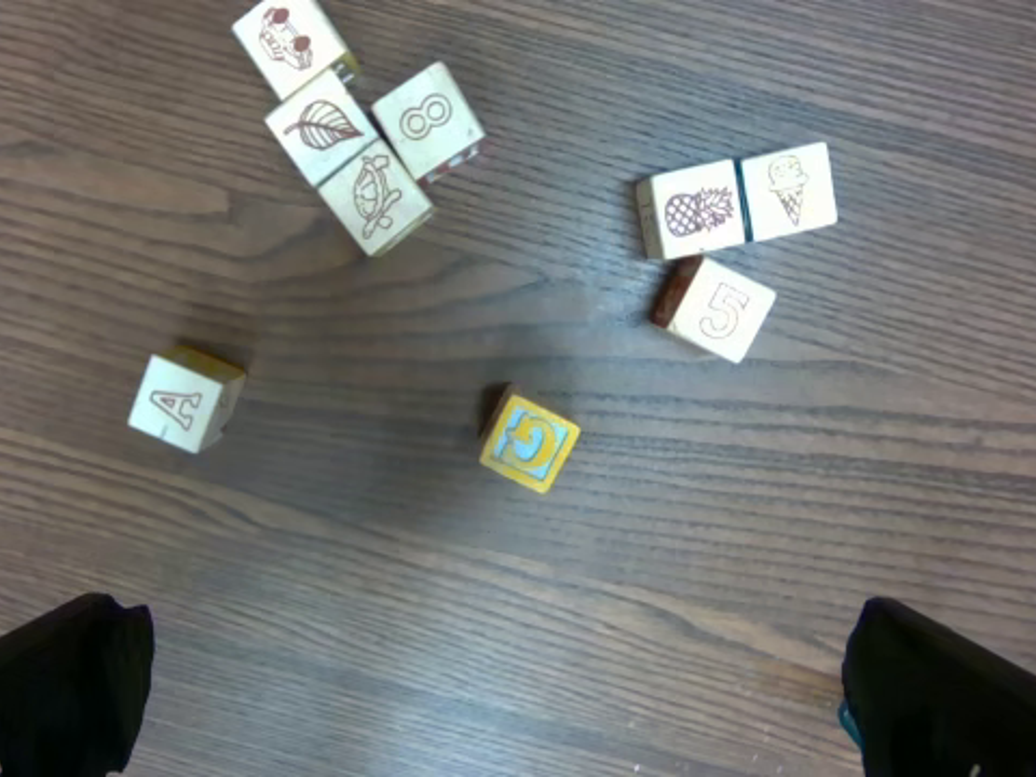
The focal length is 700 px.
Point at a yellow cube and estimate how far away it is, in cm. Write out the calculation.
Location: (534, 434)
Opposite edges: (490, 422), (564, 462)
Size in the image = √((564 − 490)² + (462 − 422)²) = 84 px
Physical size ≈ 3.2 cm
Depth = focal length × physical size / size in the image = 700 × 3.2 / 84 = 26.7 cm
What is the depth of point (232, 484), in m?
0.303
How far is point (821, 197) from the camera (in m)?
0.248
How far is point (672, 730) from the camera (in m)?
0.318
